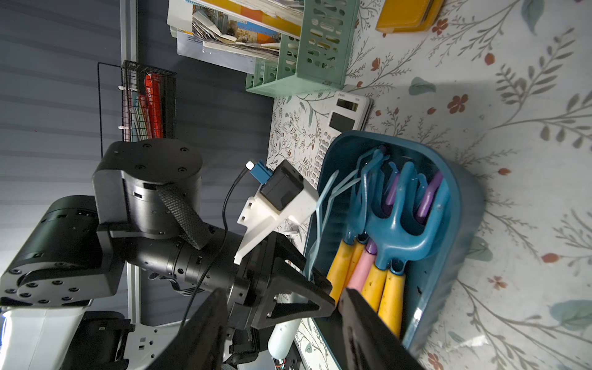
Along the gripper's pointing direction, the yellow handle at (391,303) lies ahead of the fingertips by 81 millimeters.
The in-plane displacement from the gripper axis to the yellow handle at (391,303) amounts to 110 millimeters right and 119 millimeters down.
